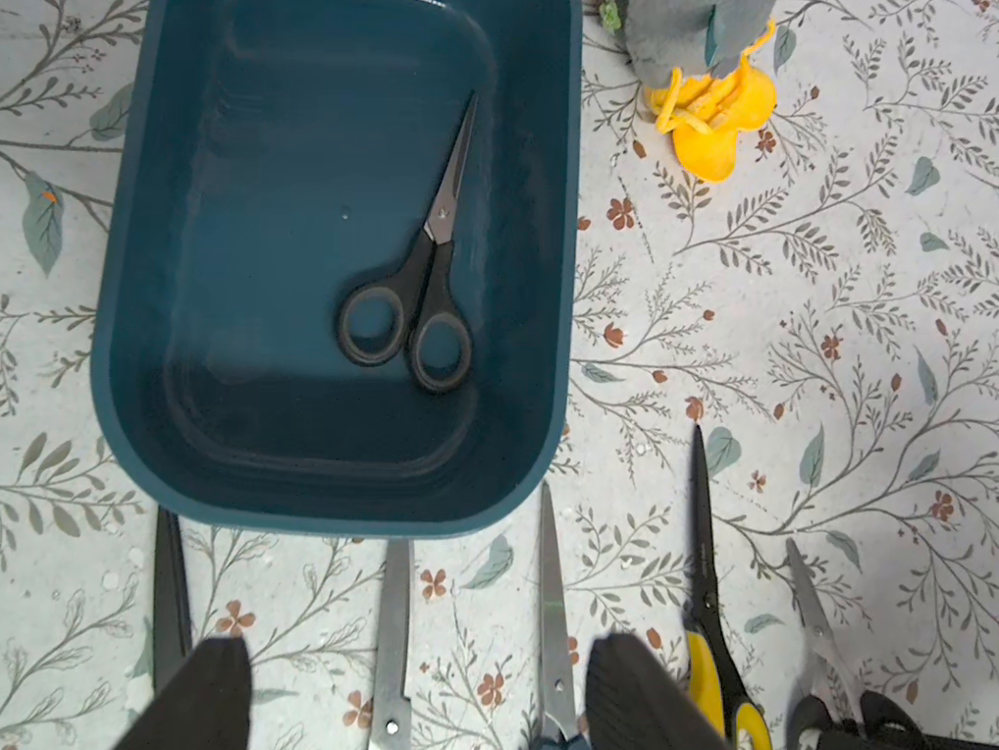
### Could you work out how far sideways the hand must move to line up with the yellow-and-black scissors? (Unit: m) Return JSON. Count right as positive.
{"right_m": 0.035}

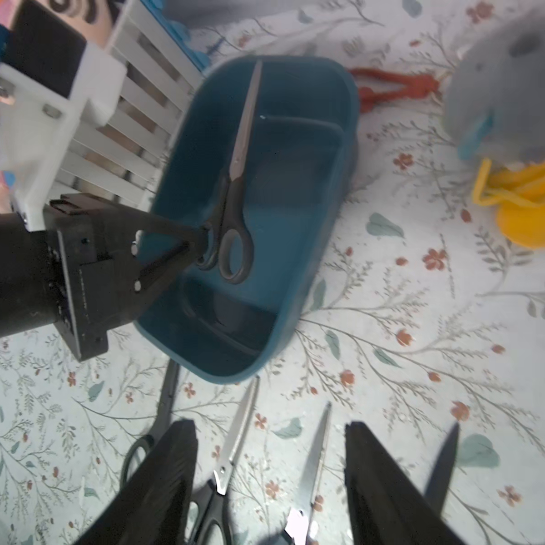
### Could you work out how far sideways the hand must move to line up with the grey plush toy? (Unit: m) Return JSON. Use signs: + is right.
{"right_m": 0.138}

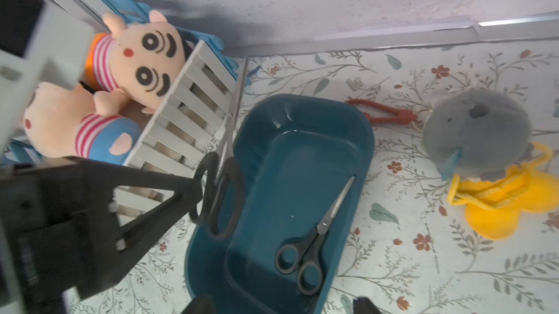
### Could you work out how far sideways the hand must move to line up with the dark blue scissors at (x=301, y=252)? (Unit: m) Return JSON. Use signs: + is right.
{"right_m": 0.023}

